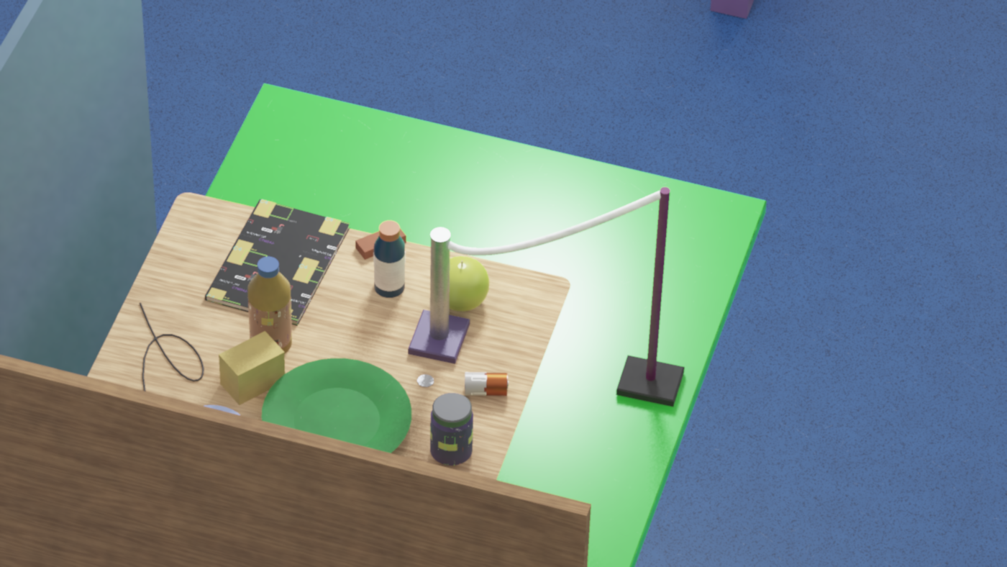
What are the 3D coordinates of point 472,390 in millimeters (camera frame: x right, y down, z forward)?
(-45, 152, 5208)

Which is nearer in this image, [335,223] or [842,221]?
[335,223]

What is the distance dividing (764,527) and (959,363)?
534mm

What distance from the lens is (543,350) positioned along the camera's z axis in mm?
5292

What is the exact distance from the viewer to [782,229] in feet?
22.177

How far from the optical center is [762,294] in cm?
664.5

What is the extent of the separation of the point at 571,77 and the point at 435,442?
79.95 inches

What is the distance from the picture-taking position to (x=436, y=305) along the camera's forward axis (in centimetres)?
522.8

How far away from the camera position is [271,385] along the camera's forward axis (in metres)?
5.223

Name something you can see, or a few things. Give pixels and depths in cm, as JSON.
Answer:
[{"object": "block", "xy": [251, 368], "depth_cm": 517.0}]

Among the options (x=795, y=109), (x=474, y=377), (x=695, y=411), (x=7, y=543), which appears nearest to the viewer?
(x=7, y=543)

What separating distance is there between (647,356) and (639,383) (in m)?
0.049

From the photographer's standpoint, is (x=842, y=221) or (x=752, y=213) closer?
(x=752, y=213)

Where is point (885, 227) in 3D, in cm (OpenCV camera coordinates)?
(70.7, -10.5, 677.1)

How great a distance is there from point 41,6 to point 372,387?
71.8 centimetres

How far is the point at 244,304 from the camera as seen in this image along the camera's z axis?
17.477 feet

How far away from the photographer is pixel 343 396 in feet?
17.112

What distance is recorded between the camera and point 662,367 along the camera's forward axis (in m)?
5.254
